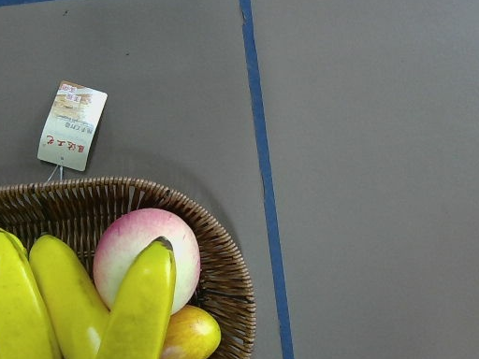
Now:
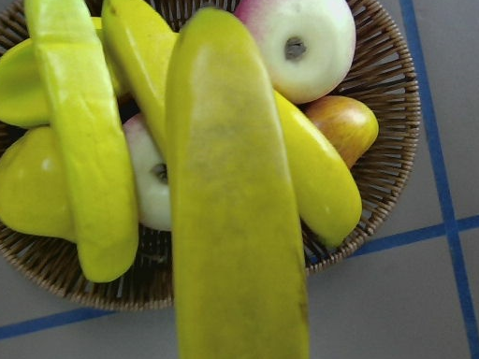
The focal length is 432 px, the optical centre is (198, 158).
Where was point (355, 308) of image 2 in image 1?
out of view
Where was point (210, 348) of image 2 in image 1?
out of view
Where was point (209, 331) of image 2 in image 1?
out of view
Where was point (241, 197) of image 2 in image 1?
out of view
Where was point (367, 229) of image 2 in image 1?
out of view
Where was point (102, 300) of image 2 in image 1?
out of view
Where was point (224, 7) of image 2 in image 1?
[108, 212]
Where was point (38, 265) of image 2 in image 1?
out of view
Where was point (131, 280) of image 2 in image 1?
out of view
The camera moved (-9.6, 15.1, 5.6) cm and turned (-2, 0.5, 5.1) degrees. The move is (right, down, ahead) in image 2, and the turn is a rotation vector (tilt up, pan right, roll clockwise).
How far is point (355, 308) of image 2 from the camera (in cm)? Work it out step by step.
Same point in image 1: out of view, so can't triangulate
Estimated depth ≈ 34.0 cm
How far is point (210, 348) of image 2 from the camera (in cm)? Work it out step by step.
Same point in image 1: out of view, so can't triangulate
Estimated depth ≈ 10.9 cm
